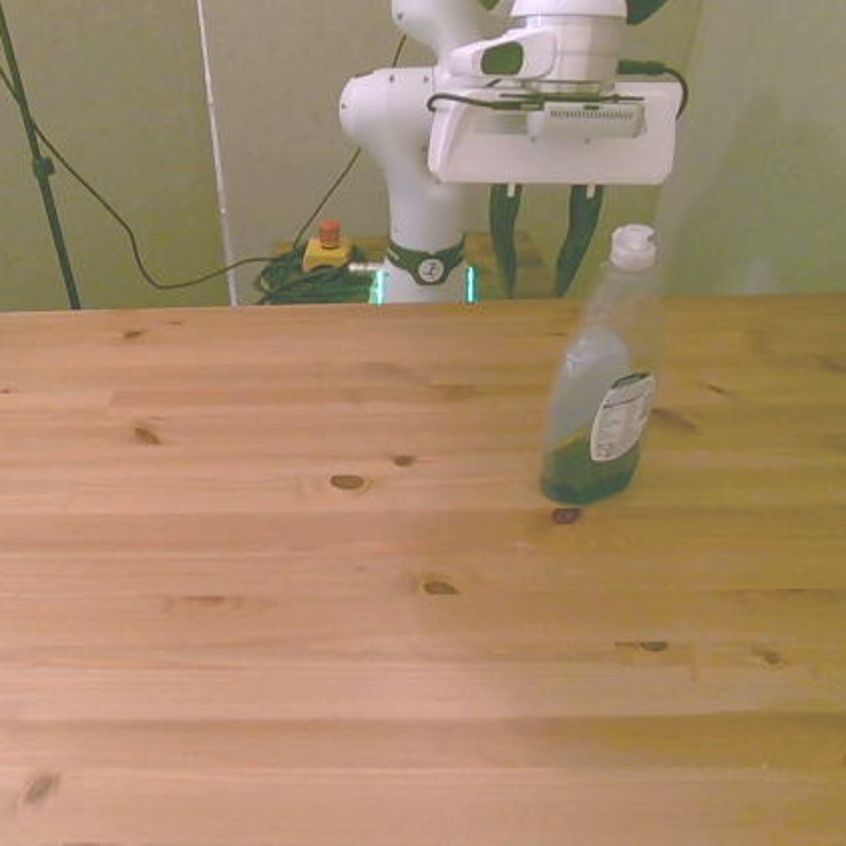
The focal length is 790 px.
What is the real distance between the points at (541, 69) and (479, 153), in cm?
7.6
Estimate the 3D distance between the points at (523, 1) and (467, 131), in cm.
10.2
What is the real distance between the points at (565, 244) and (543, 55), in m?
0.166
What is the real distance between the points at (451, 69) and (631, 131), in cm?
15.4
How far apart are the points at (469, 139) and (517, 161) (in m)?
0.044
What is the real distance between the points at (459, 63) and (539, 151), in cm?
9.6
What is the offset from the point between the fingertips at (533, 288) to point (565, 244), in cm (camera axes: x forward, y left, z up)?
-1.1, -2.5, 3.7
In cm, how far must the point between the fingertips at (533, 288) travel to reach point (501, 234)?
6.4
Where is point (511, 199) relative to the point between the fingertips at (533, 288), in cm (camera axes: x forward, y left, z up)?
-4.2, 3.0, 6.9
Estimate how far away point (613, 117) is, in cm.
63.0
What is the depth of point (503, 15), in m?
0.679
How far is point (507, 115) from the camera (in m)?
0.624
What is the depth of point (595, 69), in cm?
59.0
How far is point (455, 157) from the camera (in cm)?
63.1
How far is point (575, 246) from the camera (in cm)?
67.2
